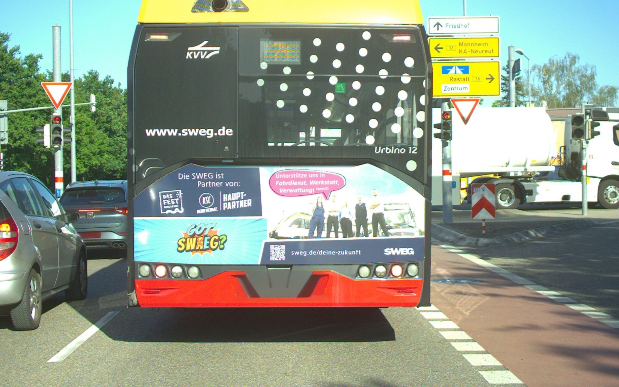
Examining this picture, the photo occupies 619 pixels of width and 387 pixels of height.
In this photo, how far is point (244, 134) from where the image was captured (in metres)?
9.04

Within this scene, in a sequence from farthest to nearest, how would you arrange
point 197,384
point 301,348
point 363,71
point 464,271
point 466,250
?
point 466,250 > point 464,271 > point 301,348 > point 363,71 > point 197,384

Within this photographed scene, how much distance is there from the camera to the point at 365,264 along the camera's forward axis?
906cm

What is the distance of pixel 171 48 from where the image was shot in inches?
357

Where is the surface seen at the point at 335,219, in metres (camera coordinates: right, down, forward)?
(0.23, 0.24, 9.04)

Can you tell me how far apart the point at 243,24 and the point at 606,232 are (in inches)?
758

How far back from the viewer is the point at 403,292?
9.11 m

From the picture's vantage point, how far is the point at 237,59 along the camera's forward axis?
29.8 ft

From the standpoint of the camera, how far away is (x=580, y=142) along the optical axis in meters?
36.9

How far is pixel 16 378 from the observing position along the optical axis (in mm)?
8298

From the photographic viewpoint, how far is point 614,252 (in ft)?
68.7

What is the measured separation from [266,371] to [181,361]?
2.84ft

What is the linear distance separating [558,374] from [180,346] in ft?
10.8

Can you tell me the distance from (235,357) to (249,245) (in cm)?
95

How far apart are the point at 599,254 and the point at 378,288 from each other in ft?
39.6

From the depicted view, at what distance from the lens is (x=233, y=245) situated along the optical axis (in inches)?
356

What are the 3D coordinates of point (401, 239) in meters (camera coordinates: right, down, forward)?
(0.77, 0.41, 9.11)

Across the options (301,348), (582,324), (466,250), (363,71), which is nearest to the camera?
(363,71)

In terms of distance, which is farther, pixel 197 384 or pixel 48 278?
pixel 48 278

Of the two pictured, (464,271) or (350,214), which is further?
(464,271)

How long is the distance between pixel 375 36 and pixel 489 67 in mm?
22151

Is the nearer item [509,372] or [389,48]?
[509,372]

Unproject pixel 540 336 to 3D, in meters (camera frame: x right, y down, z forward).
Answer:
(2.20, 1.37, 10.42)
